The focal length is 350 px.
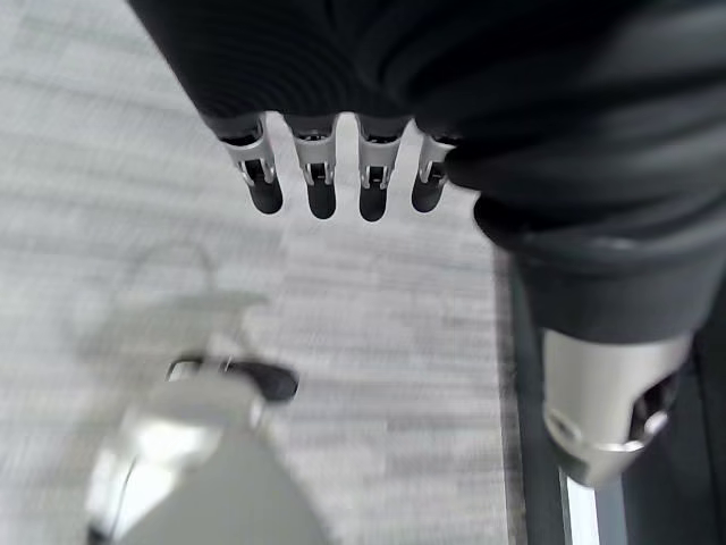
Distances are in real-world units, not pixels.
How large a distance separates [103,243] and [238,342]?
0.795ft

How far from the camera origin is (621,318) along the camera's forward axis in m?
0.063

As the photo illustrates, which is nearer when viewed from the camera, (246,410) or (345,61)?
(345,61)

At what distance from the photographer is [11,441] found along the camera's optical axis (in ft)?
1.480

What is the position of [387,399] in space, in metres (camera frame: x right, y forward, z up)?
(0.030, 0.611, -0.184)

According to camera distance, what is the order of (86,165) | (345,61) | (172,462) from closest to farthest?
(345,61) < (172,462) < (86,165)

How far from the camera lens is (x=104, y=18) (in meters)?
0.587

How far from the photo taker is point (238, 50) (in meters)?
0.064

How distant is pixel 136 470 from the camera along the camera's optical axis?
0.230m

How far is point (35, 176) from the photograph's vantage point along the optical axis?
1.692 ft

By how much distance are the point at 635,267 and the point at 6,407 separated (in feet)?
2.193

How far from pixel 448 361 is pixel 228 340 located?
0.385 m

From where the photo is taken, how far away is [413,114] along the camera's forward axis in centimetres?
7.1

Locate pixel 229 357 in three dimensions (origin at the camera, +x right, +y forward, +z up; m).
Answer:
(-0.216, 0.547, -0.100)

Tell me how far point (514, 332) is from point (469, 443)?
0.767 feet

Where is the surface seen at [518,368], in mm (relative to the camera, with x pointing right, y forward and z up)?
(287, 682, -146)

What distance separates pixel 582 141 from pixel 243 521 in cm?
19.7

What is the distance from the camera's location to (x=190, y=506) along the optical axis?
16.8 centimetres

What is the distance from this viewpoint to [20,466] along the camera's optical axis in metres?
0.449

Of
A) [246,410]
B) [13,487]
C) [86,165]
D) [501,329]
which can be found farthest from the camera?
[501,329]

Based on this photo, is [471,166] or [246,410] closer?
[471,166]

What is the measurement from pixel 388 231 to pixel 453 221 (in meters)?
0.145

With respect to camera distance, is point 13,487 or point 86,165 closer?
point 13,487
